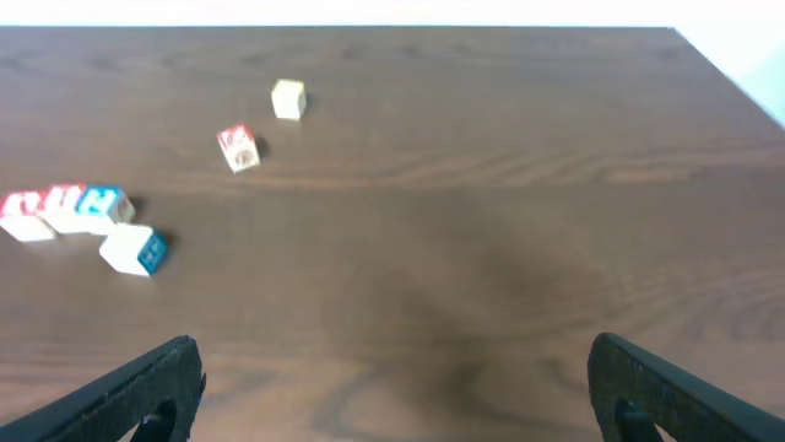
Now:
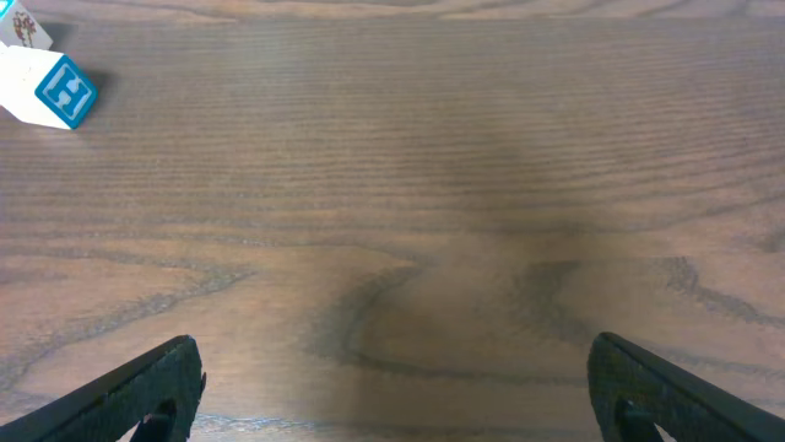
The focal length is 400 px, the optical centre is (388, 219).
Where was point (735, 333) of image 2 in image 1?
[586, 407]
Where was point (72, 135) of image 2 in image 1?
[150, 280]
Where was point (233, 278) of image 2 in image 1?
[261, 379]
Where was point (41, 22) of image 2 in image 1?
[130, 200]
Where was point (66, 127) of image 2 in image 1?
[147, 274]
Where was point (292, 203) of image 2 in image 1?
[299, 326]
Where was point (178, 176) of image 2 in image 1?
[222, 308]
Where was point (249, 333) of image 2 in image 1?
[272, 418]
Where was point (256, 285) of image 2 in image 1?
[276, 384]
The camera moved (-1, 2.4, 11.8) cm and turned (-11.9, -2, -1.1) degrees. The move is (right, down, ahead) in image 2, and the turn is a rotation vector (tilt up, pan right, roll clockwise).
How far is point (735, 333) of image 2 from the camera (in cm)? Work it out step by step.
Same point in image 1: (586, 407)
Lens distortion: small
With the camera's turn undone = (586, 407) rotated by (11.9, 2, 1.1) degrees = (586, 319)
Disparity in x = 586 - 735 = -149 px
Pixels from centre = 586 - 388 = 198 px
Depth = (focal length × move right - pixels from centre × move ahead) / disparity = (400 × (-1) - 198 × 11.8) / (-149) = (-400 - 2336.4) / (-149) = -2736.4 / (-149) = 18.4 cm
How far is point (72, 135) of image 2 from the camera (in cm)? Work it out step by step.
Same point in image 1: (150, 280)
Lens distortion: small
With the camera's turn undone = (150, 280) rotated by (11.9, 2, 1.1) degrees = (170, 192)
Disparity in x = 170 - 72 = 98 px
Pixels from centre = 170 - 388 = -218 px
Depth = (focal length × move right - pixels from centre × move ahead) / disparity = (400 × (-1) - (-218) × 11.8) / 98 = (-400 - (-2572.4)) / 98 = 2172.4 / 98 = 22.2 cm
